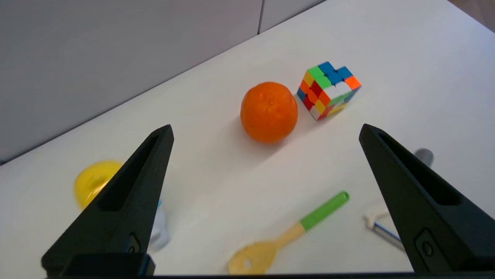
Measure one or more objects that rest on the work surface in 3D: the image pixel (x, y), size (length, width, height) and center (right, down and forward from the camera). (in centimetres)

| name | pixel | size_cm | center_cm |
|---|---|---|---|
| orange fruit | [268, 113] | [6.6, 6.1, 7.3] | [2.5, -2.5, 32.6] |
| rubik's cube | [325, 90] | [6.1, 6.0, 5.6] | [11.4, -6.7, 36.1] |

